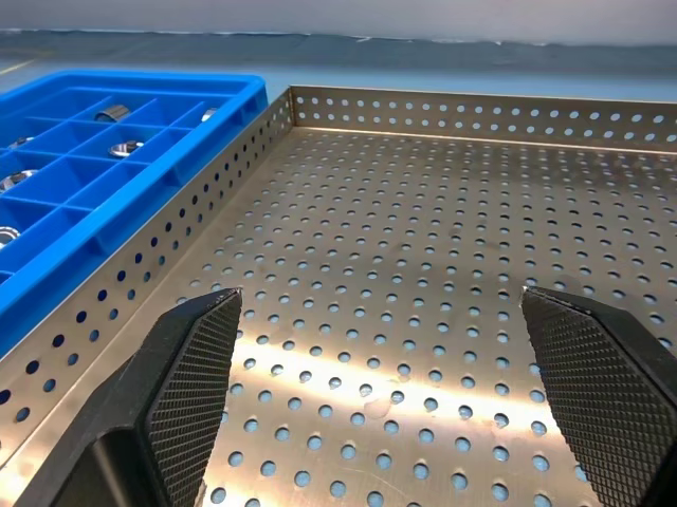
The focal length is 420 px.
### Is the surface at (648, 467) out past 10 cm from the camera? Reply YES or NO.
NO

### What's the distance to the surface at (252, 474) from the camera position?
18 cm

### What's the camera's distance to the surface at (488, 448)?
18 cm

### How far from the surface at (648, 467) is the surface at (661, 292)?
24 cm

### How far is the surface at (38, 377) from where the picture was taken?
20 cm

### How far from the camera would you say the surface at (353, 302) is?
26 cm

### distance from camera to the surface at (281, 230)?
31 cm

